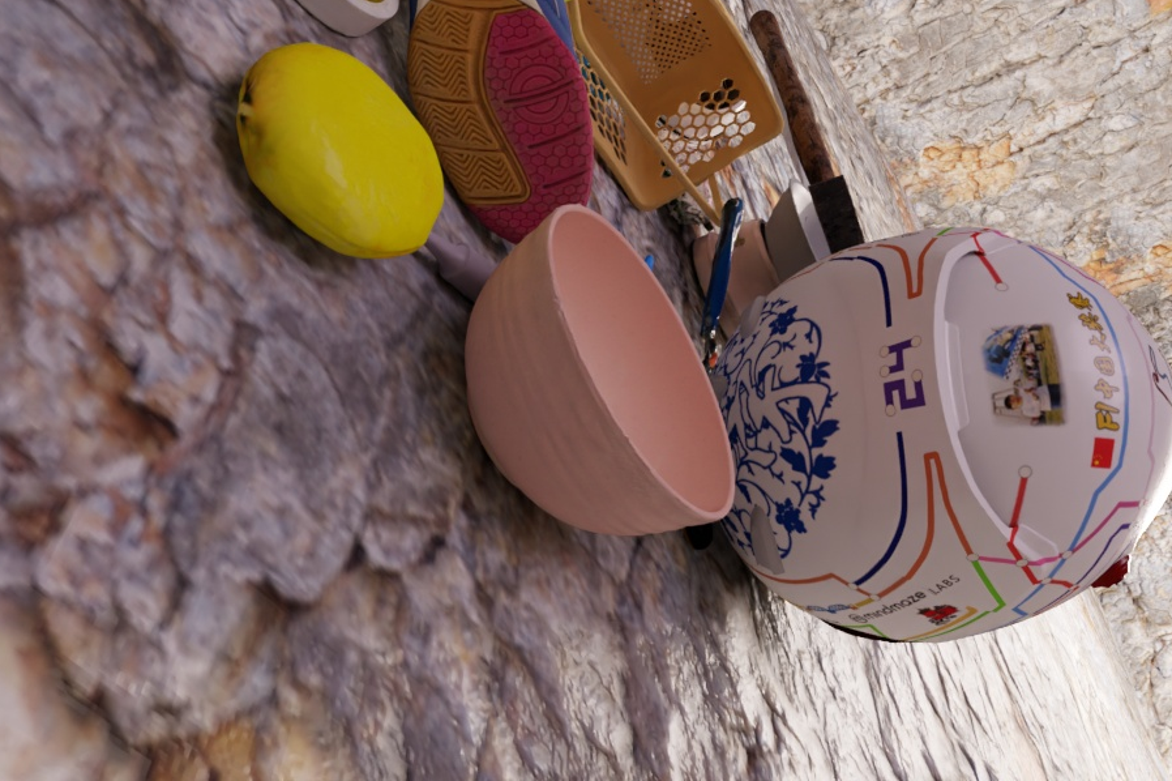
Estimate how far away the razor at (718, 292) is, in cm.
79.9
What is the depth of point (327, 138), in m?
0.45
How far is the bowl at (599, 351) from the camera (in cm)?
52.5
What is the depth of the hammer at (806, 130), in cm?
90.3
